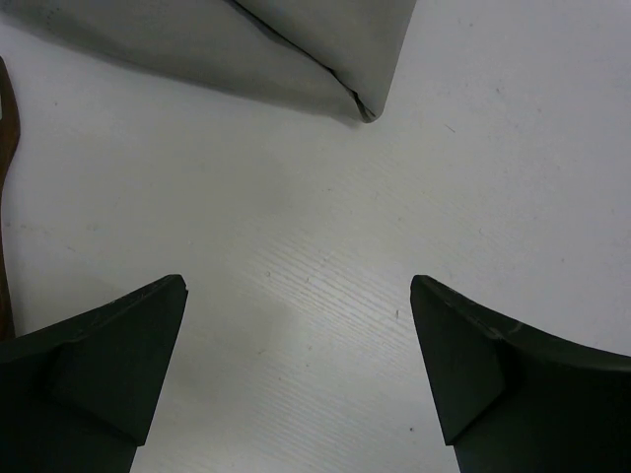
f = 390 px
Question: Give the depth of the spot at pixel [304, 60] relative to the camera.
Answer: 9.5 inches

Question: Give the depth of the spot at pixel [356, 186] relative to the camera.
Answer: 10.0 inches

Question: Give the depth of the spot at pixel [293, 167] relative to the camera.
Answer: 9.6 inches

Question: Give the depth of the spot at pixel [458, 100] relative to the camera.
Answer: 11.4 inches

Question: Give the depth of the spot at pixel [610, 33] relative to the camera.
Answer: 14.6 inches

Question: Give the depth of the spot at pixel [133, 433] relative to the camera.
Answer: 4.2 inches

